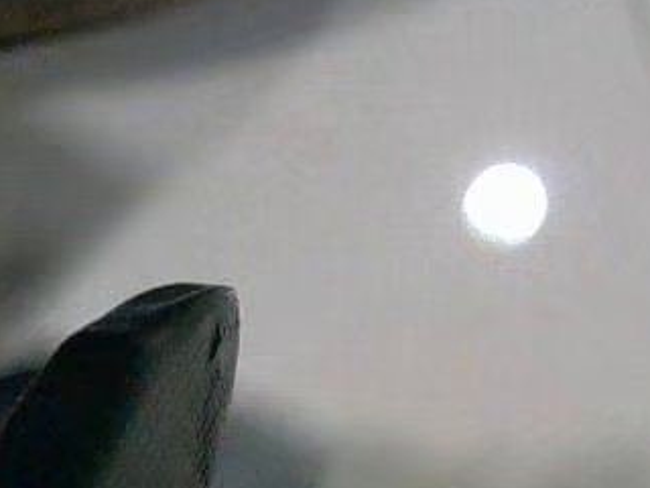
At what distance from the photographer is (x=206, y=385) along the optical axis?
0.095 m

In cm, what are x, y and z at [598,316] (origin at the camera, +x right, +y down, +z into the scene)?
(16.4, 4.4, 48.1)

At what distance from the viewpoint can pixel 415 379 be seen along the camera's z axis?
0.460 metres

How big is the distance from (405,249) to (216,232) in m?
0.109

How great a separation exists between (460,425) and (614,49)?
0.941 feet

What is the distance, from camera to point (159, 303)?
0.091 m

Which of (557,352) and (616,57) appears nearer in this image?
(557,352)

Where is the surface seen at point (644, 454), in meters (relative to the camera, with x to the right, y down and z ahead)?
(0.182, 0.122, 0.453)

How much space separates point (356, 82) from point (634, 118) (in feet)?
0.621

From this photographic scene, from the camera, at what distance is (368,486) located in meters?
0.436

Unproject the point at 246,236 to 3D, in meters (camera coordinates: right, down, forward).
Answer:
(-0.044, -0.004, 0.483)

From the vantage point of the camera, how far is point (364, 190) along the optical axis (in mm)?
500

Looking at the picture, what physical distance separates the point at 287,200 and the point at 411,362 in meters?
0.120

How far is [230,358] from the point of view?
0.109 m

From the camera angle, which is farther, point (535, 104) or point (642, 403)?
point (535, 104)

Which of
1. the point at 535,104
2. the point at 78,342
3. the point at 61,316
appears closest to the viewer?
the point at 78,342

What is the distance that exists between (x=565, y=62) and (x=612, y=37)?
4.4 cm

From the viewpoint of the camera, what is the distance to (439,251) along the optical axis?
48.9 cm

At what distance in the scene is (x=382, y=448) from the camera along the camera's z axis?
1.458 ft

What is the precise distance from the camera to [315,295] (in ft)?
1.552

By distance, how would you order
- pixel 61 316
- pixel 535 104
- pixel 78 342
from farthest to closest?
pixel 535 104 > pixel 61 316 > pixel 78 342

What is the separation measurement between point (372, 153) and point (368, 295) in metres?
0.092

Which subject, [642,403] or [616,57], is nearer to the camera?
[642,403]
